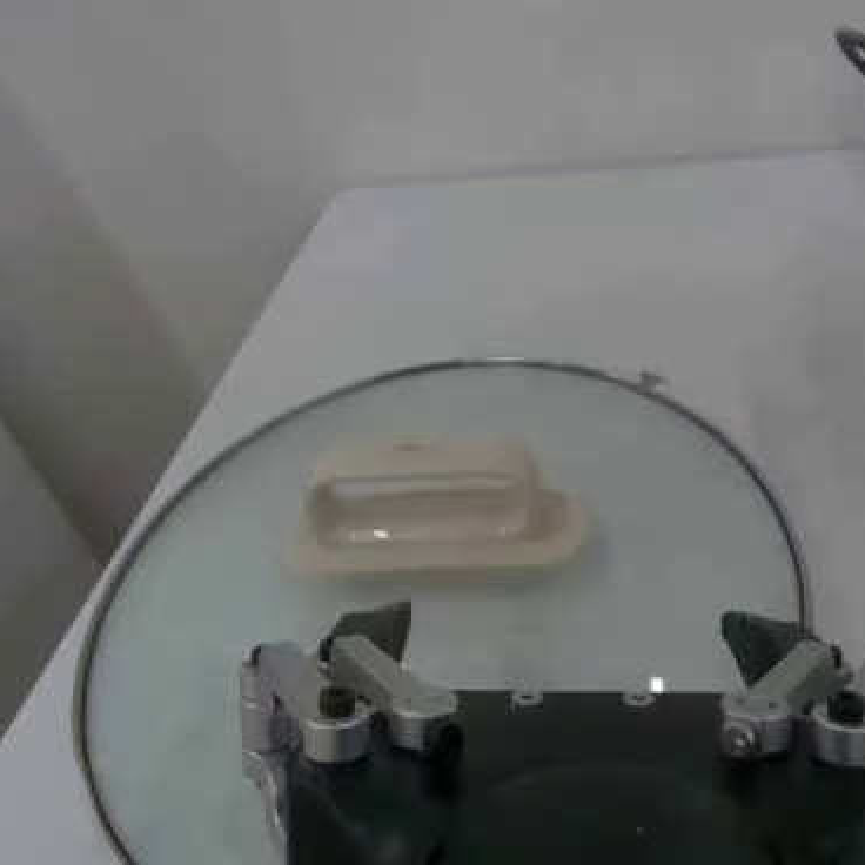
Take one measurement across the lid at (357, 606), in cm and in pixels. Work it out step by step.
Real span ≈ 28.6 cm
Edge pixels: (80, 711), (746, 460)
Span in the image = √((746 - 80)² + (711 - 460)²) = 712 px
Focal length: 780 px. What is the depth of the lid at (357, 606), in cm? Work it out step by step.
Distance from the camera = focal length · real span / span in the image = 780 · 28.6 / 712 = 31.3 cm
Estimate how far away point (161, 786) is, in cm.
25.9
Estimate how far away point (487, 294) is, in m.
0.480
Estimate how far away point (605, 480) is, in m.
0.347
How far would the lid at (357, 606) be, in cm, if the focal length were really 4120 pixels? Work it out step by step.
Distance from the camera = focal length · real span / span in the image = 4120 · 28.6 / 712 = 165.5 cm
